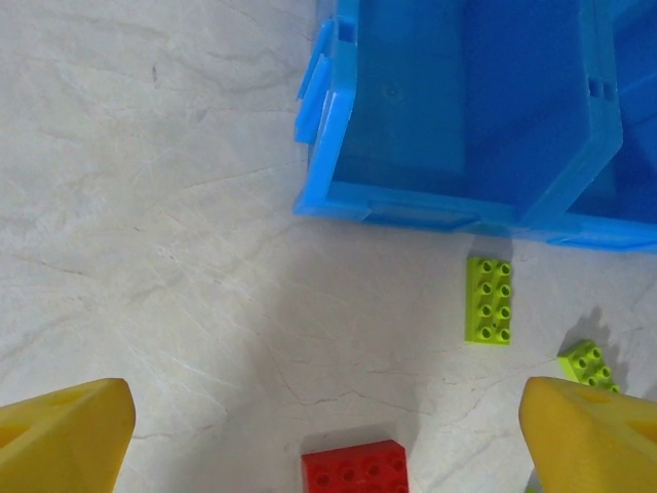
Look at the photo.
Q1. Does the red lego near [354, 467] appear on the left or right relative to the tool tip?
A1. I'd say right.

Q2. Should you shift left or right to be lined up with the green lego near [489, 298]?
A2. Looks like right.

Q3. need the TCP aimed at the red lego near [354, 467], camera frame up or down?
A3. Down in the wrist-cam view.

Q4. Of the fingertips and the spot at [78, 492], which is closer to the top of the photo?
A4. The fingertips are nearer the top of the photo than the spot at [78, 492].

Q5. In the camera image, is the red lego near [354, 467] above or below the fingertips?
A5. In the camera image, the red lego near [354, 467] is below the fingertips.

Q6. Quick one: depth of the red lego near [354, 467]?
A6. It's roughly 240 mm from the lens.

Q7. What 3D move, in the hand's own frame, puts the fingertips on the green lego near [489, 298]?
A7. It's 123 mm right, 91 mm down and 182 mm forward.

